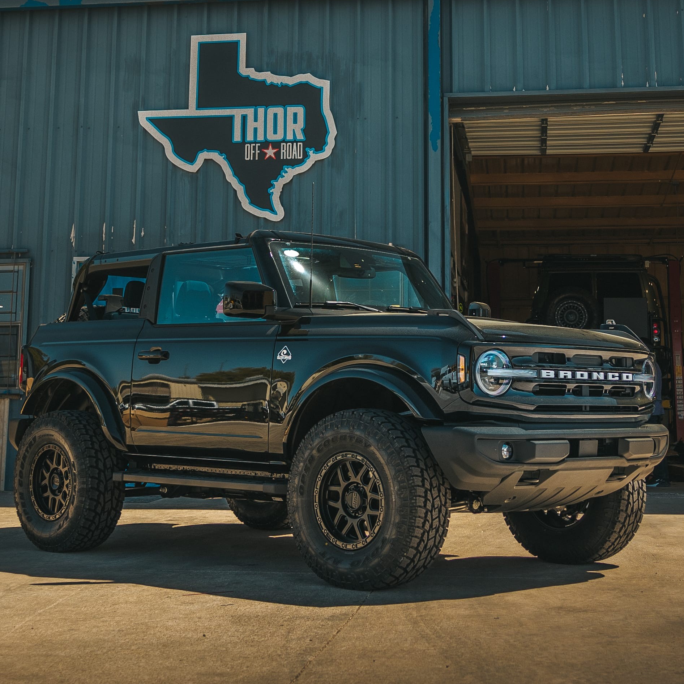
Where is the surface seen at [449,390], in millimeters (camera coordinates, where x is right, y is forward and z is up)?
(521, 4443, -236)

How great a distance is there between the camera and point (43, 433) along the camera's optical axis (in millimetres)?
5979

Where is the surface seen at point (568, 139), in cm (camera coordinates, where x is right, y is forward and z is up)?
(331, 1348, 297)

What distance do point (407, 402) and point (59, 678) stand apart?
210cm

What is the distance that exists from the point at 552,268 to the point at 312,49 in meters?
6.99

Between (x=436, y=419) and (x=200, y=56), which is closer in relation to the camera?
(x=436, y=419)

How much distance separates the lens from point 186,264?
5.87 m

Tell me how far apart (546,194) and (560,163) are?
2882 millimetres

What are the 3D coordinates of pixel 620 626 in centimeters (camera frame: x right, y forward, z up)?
(117, 388, -119)

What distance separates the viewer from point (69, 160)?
1169cm

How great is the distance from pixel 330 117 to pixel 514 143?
376 centimetres

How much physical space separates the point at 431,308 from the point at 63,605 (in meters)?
2.69

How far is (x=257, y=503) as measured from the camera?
723cm

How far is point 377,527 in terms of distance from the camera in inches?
176

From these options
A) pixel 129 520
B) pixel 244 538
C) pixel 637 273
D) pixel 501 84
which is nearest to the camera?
pixel 244 538

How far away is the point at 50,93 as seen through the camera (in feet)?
38.9

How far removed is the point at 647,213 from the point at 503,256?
15.4 ft

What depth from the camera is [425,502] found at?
4372 millimetres

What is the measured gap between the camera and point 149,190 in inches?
454

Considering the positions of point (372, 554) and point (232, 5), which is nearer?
point (372, 554)

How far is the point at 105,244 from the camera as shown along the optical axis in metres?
11.5

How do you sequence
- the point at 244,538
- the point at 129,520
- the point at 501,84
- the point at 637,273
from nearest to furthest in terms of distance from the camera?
1. the point at 244,538
2. the point at 129,520
3. the point at 501,84
4. the point at 637,273
